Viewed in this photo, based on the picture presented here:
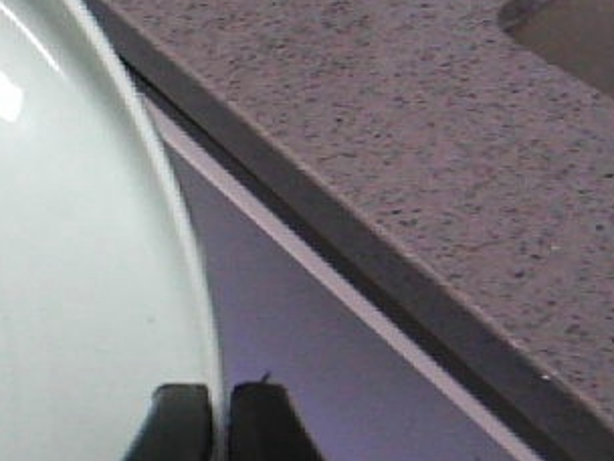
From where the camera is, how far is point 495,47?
0.407 m

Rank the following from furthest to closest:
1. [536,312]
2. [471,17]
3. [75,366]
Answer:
[471,17] → [536,312] → [75,366]

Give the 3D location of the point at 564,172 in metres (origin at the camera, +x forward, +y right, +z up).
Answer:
(0.367, 0.092, 0.021)

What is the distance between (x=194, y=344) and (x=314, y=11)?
1.002 feet

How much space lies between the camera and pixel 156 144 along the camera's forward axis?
0.497 feet

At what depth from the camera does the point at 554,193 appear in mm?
364

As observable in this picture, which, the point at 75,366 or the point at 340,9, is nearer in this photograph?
the point at 75,366

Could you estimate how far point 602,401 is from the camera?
32.0 centimetres

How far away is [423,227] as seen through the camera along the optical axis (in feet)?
1.168

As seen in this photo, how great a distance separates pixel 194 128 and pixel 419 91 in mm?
117

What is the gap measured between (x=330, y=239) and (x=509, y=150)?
0.249 feet

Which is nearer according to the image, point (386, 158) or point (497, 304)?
point (497, 304)

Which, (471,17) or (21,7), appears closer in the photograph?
(21,7)

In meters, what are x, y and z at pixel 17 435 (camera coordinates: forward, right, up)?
(0.153, -0.045, -0.032)

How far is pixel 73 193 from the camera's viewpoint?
0.513ft

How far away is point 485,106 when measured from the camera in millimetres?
388

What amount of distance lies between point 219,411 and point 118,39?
38.2 centimetres

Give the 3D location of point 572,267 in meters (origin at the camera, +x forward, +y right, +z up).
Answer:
(0.348, 0.089, -0.012)

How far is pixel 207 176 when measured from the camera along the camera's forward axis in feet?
1.514

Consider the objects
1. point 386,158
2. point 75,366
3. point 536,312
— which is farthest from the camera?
point 386,158

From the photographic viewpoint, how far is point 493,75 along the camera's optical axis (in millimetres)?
397

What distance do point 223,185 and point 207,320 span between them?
0.311 meters
